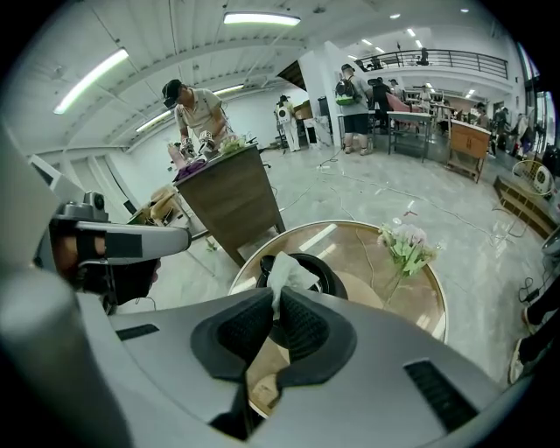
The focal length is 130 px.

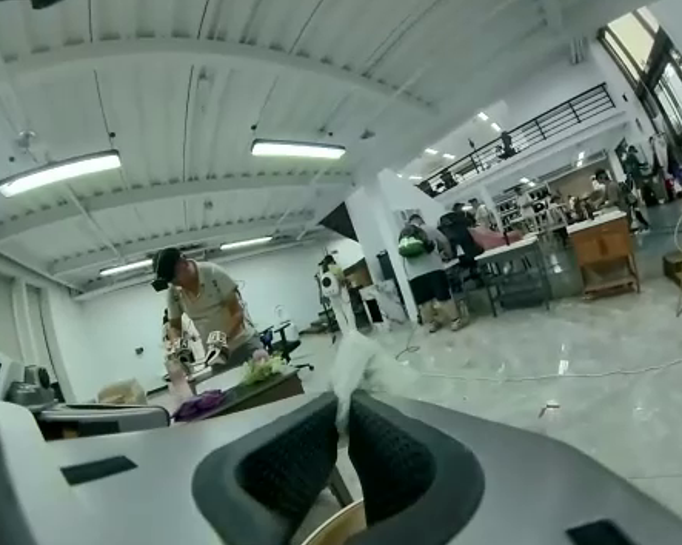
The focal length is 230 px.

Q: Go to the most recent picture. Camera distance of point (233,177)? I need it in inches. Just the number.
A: 113.0
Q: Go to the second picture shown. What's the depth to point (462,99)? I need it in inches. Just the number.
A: 93.0
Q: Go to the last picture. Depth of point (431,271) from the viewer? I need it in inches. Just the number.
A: 101.4
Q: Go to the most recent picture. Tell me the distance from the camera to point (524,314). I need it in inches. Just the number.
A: 82.1
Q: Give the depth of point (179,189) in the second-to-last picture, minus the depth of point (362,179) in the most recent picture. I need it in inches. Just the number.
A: -129.6
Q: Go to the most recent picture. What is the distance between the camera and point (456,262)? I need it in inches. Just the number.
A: 116.8
